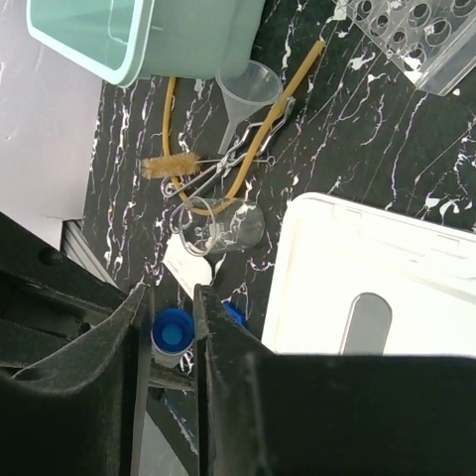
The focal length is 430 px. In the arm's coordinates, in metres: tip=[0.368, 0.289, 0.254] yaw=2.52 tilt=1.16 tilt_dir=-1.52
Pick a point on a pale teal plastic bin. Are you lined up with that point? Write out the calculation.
Pale teal plastic bin: at (169, 27)
Going straight down, the gripper lands at: (457, 254)
Offset right in the image ≈ -0.174 m
Offset up in the image ≈ 0.176 m
Image right, in the arm's axes = (cos(yaw), sin(yaw)) = (cos(2.52), sin(2.52)) = (-0.813, 0.582)
Image up, in the arm's axes = (-sin(yaw), cos(yaw)) = (-0.582, -0.813)
Move = offset right × image right + offset up × image up = -0.174 × (-0.813, 0.582) + 0.176 × (-0.582, -0.813) = (0.039, -0.244) m
New position = tip + move = (0.368, 0.289) + (0.039, -0.244) = (0.407, 0.045) m
Distance to move = √(0.039² + (-0.244)²) = 0.247 m
Lined up (within 0.02 m)? 0.247 ≥ 0.02, so no
